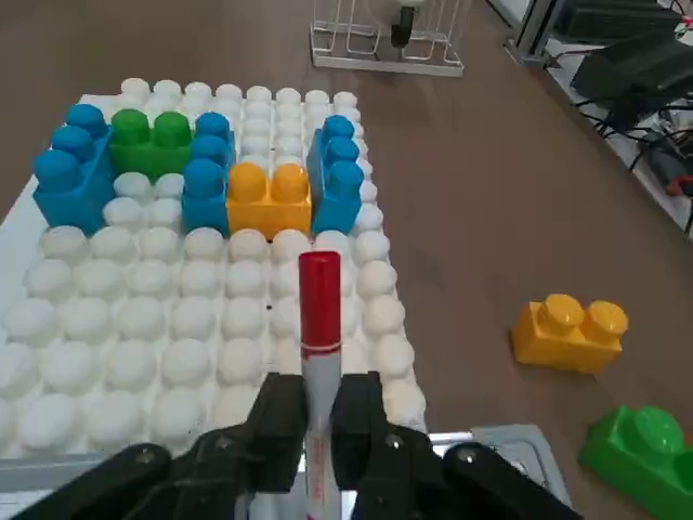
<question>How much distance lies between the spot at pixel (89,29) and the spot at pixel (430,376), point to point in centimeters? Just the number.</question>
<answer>63.2</answer>
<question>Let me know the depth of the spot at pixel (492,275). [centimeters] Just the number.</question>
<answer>37.0</answer>
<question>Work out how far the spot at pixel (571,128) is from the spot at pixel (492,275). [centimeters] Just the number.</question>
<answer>33.9</answer>
